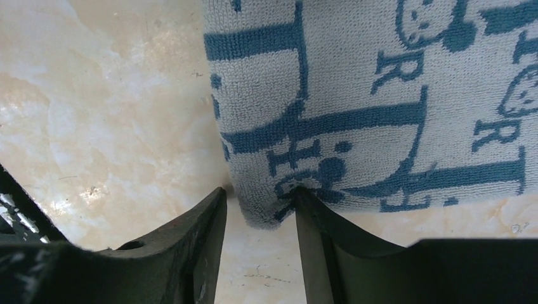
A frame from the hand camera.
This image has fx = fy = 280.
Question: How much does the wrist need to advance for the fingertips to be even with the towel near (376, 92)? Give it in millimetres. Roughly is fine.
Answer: The towel: 16 mm.

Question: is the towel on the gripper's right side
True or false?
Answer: True.

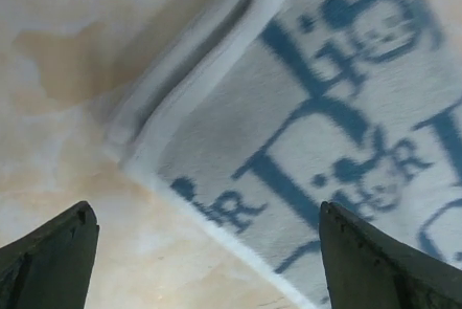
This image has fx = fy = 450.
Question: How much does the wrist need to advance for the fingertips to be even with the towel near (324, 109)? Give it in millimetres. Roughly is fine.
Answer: The towel near (324, 109): 57 mm.

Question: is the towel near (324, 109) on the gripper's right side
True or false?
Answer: True.

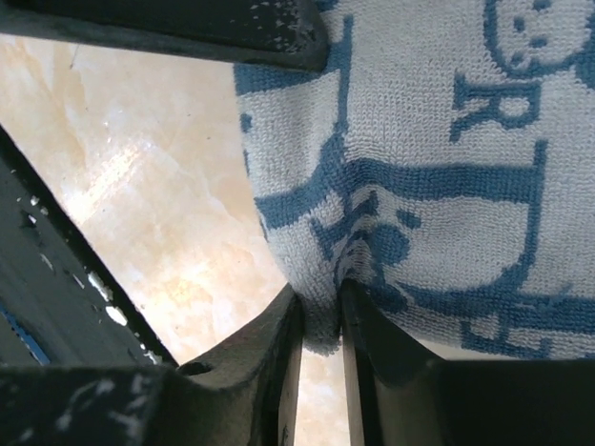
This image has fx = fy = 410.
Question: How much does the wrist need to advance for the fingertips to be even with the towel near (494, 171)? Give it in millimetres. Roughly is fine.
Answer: The towel: 7 mm.

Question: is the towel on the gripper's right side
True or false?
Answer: True.

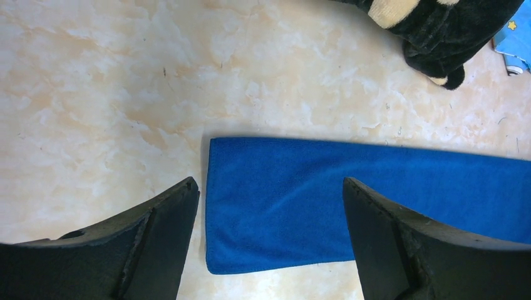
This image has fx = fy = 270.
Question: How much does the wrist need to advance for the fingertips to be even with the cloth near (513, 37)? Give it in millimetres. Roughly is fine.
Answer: The cloth near (513, 37): 281 mm.

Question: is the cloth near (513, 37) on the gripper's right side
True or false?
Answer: True.

